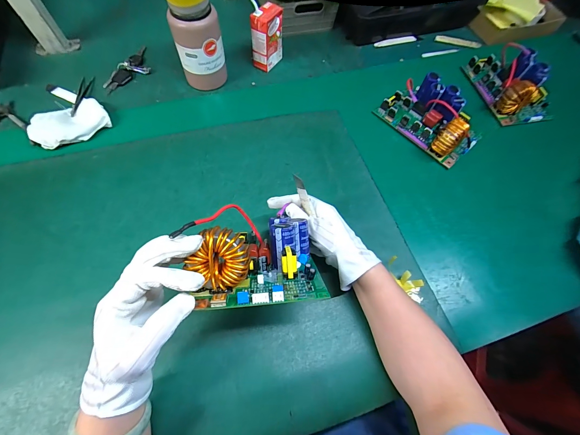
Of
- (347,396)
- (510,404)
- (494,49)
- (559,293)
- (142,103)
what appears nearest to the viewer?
(347,396)

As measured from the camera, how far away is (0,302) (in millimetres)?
371

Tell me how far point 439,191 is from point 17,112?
823 millimetres

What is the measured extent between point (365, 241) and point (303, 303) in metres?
0.150

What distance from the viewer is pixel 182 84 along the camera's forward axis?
589 millimetres

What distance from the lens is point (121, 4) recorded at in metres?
0.691

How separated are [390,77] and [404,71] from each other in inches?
1.55

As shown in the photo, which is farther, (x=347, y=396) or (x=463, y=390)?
(x=347, y=396)

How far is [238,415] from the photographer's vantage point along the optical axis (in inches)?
13.07

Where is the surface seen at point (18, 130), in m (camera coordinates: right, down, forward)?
(-0.503, -0.161, 0.500)

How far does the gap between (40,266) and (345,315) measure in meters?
0.454

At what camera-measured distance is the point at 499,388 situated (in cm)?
93.7

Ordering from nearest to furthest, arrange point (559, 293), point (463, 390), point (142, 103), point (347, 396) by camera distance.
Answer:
point (463, 390), point (347, 396), point (559, 293), point (142, 103)

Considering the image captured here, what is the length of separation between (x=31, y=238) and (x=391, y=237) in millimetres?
566

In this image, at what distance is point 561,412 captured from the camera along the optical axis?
0.700m

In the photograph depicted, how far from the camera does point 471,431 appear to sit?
26.9 centimetres

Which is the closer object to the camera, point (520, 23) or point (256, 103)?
point (256, 103)

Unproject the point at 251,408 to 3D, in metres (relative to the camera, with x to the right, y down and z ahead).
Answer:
(-0.048, 0.238, 0.338)

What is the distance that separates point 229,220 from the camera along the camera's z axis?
0.446 metres

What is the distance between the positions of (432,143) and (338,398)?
1.535 feet

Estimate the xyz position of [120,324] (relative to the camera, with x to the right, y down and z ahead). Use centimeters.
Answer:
(-14.1, 8.9, 22.5)

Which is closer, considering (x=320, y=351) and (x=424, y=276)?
(x=320, y=351)

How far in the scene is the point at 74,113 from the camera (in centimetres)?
51.5
